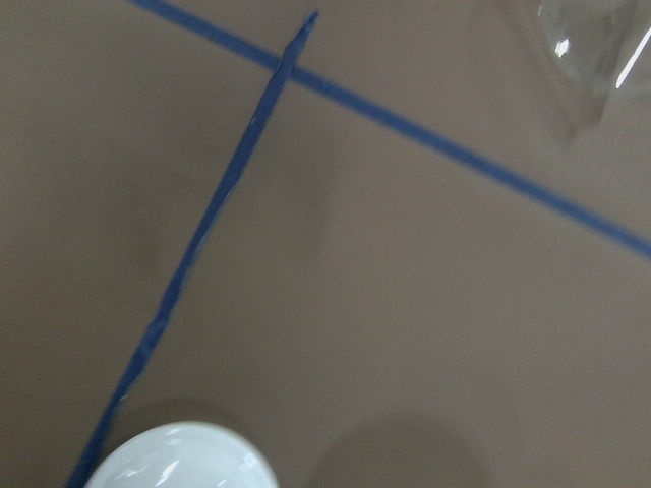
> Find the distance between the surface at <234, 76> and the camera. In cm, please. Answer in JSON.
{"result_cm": 28.0}
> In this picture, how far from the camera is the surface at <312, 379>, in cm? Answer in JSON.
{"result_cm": 27.5}
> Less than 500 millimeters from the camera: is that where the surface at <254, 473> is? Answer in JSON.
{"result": true}
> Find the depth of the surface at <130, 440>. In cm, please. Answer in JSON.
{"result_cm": 25.3}
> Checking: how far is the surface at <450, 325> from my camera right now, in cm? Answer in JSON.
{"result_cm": 28.4}
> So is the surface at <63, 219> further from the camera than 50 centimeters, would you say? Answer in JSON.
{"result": false}
